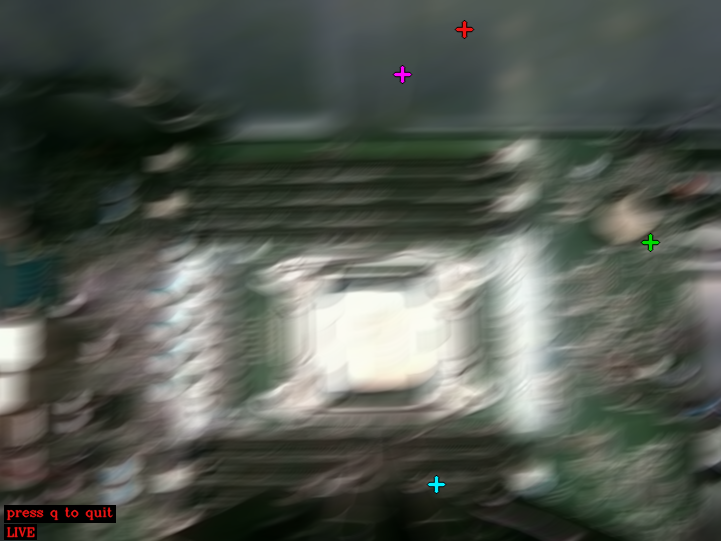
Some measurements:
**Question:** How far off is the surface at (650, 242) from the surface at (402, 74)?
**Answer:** 140 millimeters

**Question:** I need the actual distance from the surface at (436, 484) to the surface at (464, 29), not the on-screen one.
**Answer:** 124 millimeters

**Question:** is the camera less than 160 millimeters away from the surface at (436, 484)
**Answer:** yes

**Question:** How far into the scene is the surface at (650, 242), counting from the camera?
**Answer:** 203 millimeters

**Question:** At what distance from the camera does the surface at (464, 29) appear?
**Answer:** 126 millimeters

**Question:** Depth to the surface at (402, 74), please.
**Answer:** 152 millimeters

